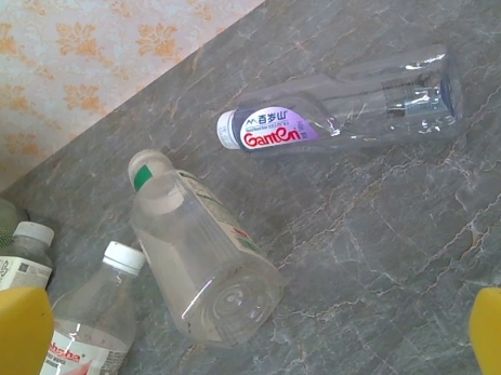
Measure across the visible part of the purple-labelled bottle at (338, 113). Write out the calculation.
Real size ≈ 5.0 cm
Edges: (334, 74), (343, 148)
Size in the image = sqrt((343 - 334)^2 + (148 - 74)^2) = 75 px
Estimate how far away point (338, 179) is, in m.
0.301
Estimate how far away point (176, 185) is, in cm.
31.4
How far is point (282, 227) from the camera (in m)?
0.309
